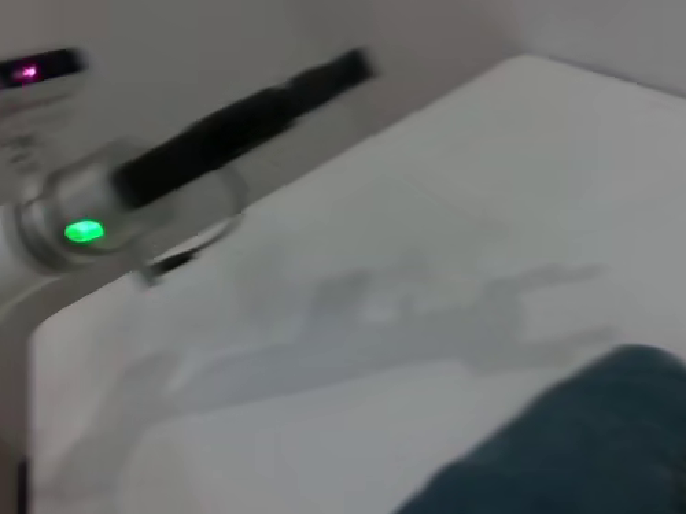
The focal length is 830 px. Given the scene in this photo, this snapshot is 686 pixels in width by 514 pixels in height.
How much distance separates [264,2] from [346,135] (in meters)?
0.230

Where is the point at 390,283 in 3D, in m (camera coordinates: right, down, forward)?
(0.036, 0.020, 0.635)

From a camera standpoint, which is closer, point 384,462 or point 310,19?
point 384,462

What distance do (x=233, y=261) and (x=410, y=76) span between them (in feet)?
1.360

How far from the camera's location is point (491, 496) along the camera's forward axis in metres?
0.408

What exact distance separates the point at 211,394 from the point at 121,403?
8.8cm

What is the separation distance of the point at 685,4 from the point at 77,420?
54.8 centimetres

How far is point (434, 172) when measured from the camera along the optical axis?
75.1 cm

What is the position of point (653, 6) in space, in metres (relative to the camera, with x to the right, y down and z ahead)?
(0.229, -0.186, 0.604)

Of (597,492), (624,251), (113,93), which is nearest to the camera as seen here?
(597,492)

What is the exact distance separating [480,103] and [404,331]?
33.9 cm

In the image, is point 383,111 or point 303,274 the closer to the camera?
point 303,274

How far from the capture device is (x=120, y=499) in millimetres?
561

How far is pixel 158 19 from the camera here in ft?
3.205

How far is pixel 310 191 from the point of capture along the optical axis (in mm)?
837

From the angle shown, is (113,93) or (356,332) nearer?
(356,332)

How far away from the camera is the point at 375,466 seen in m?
0.483

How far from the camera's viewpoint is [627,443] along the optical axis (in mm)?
396

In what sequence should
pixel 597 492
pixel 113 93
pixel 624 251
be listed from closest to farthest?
pixel 597 492 < pixel 624 251 < pixel 113 93

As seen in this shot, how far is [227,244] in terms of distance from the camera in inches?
32.16

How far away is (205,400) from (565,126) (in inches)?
14.83

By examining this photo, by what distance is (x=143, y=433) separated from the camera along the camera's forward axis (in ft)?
2.010

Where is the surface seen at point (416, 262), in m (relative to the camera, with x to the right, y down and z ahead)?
(0.057, 0.004, 0.641)
